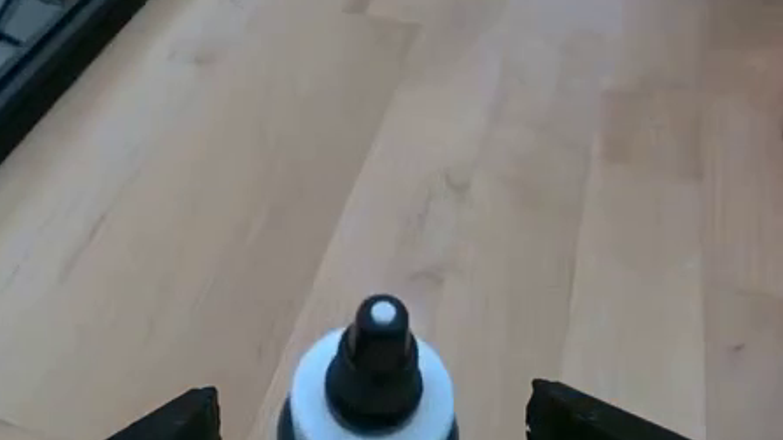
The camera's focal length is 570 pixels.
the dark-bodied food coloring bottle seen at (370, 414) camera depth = 9.2 centimetres.
